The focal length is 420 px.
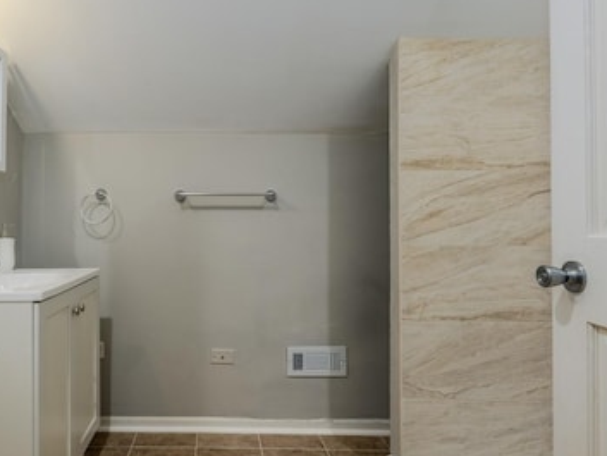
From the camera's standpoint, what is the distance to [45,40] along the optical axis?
1505 millimetres

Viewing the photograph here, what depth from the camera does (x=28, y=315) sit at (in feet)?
3.33

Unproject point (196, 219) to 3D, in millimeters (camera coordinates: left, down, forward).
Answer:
(553, -44, 2058)

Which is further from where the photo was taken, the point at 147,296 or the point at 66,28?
the point at 147,296

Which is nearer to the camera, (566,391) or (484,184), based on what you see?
(566,391)

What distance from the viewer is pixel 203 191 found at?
207 cm

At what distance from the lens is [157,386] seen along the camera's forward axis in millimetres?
2002

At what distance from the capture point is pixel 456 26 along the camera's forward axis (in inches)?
71.2

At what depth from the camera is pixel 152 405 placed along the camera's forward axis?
1993 mm

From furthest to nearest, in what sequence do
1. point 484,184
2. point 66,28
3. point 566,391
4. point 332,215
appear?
point 332,215, point 484,184, point 66,28, point 566,391

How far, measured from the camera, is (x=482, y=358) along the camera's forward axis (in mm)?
1815

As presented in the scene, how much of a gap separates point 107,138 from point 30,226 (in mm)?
588

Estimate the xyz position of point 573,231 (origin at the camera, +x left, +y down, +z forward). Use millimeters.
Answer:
(-442, 4, 856)

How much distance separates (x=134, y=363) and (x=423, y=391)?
1287 mm

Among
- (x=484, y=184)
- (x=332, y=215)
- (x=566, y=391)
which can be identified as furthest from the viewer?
(x=332, y=215)

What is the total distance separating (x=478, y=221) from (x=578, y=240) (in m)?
0.98

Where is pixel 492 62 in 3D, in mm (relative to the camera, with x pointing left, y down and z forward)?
(-680, -633, 1810)

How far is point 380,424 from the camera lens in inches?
87.7

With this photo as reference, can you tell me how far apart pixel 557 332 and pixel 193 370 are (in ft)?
5.30

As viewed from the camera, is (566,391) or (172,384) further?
(172,384)

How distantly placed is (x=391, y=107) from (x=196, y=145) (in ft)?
2.97

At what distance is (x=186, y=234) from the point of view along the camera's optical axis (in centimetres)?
205

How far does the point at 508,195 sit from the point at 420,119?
44 cm
